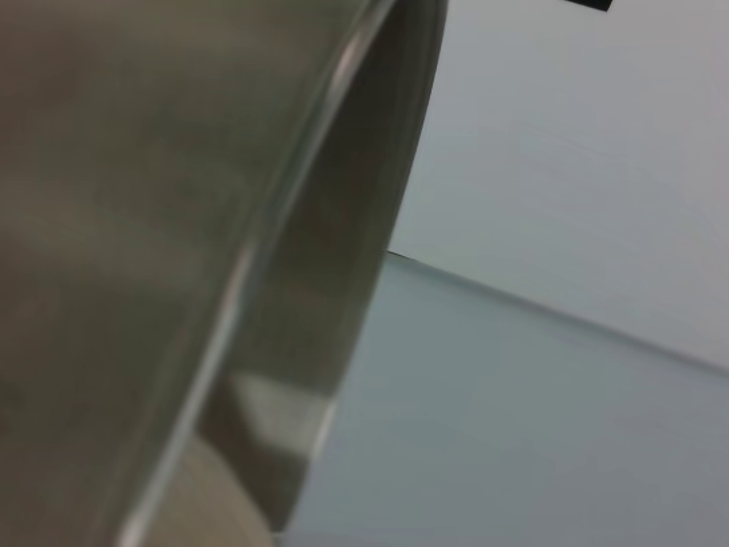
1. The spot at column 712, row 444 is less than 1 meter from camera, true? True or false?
true
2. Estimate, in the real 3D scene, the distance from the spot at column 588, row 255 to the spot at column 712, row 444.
approx. 0.204 meters
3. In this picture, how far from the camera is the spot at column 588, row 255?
approx. 0.797 meters
